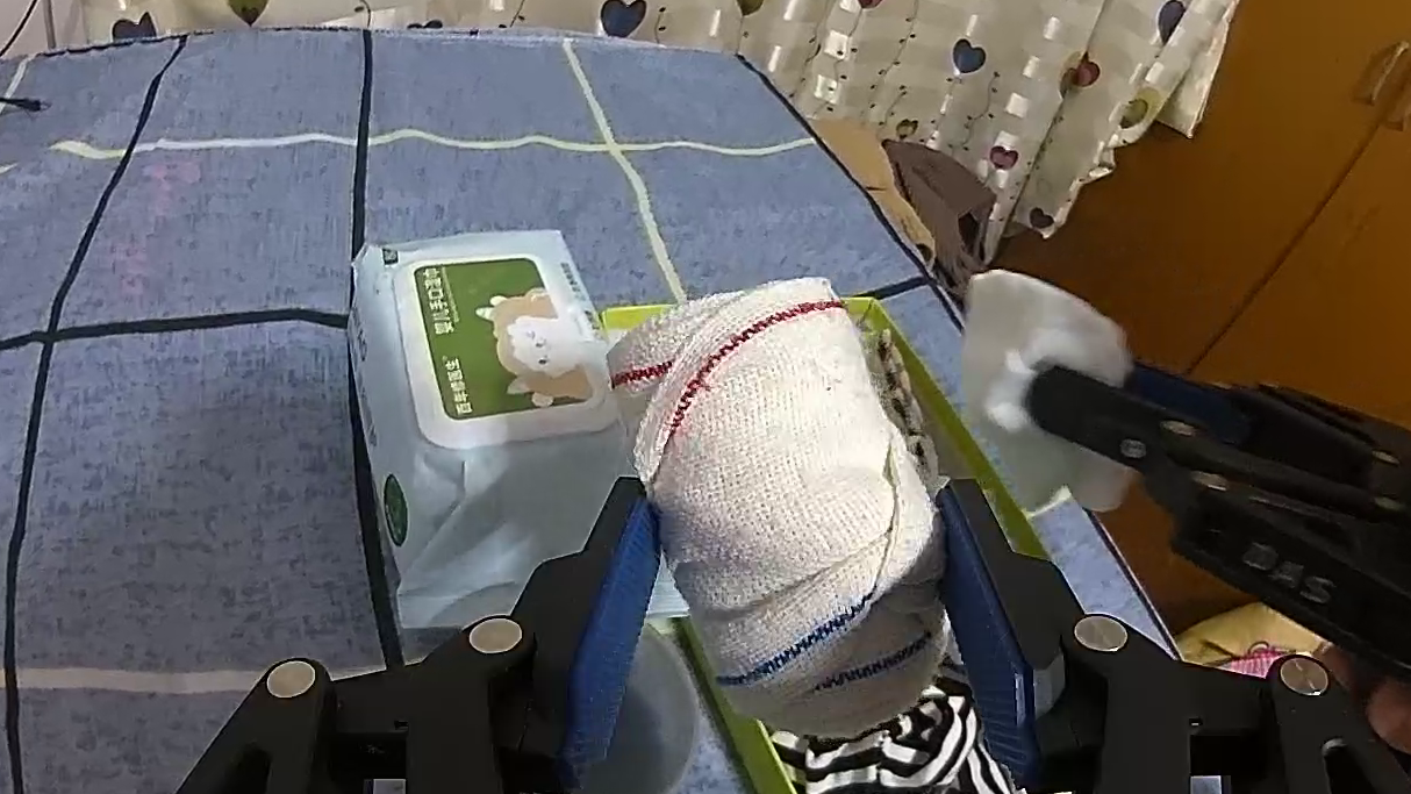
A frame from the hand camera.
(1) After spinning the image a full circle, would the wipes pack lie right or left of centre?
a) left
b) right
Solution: a)
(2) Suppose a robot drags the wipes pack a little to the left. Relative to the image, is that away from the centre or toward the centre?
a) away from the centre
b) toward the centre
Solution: a)
